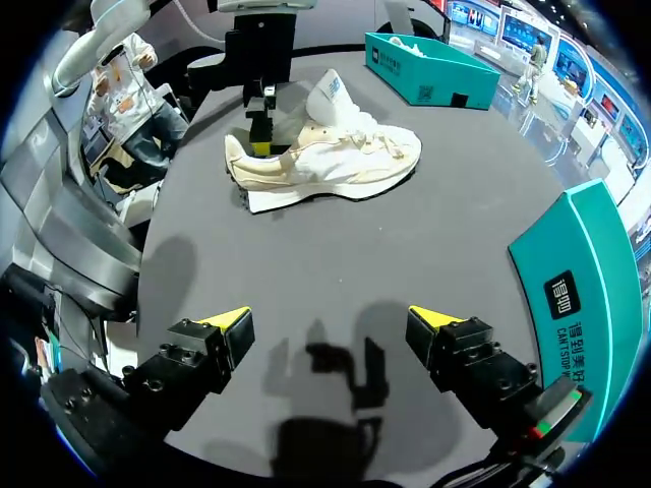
**If you measured straight from the spot at pixel [254, 243] to the spot at pixel [173, 124] with a ruler, what would you get?
A) 0.280 m
B) 0.453 m
C) 0.734 m
D) 1.189 m**
D) 1.189 m

**Between the spot at pixel [404, 195] and the spot at pixel [335, 80], which is at greater depth?
A) the spot at pixel [335, 80]
B) the spot at pixel [404, 195]**
B) the spot at pixel [404, 195]

**Tell me if the spot at pixel [174, 299] is nearer to the camera than 0.6 m.
A) Yes
B) No**
A) Yes

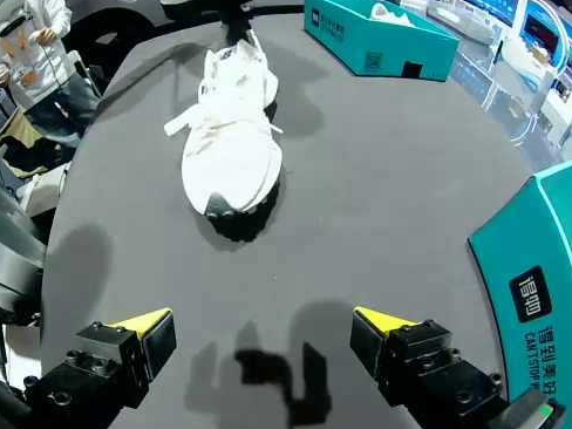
**If you measured straight from the spot at pixel [414, 65] to the spot at pixel [220, 190] with a ruler, what would you get?
A) 0.334 m
B) 0.920 m
C) 0.555 m**
C) 0.555 m

**Between the spot at pixel [301, 50] and the spot at pixel [381, 95], which is at greater depth?
A) the spot at pixel [301, 50]
B) the spot at pixel [381, 95]**
A) the spot at pixel [301, 50]

**Tell me if the spot at pixel [50, 213] is nearer to the camera than 0.3 m.
A) Yes
B) No**
B) No

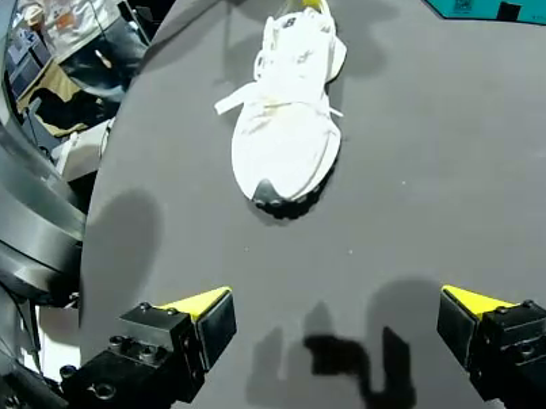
**If you measured straight from the spot at pixel [464, 240] to the spot at pixel [310, 159] with a ruler, what would you get?
A) 0.084 m
B) 0.160 m**
B) 0.160 m

**Between the spot at pixel [464, 240] and the spot at pixel [165, 285], which is at greater depth?
A) the spot at pixel [464, 240]
B) the spot at pixel [165, 285]**
B) the spot at pixel [165, 285]

**Tell me if the spot at pixel [161, 113] is nearer to the camera than 0.94 m.
A) No
B) Yes**
B) Yes

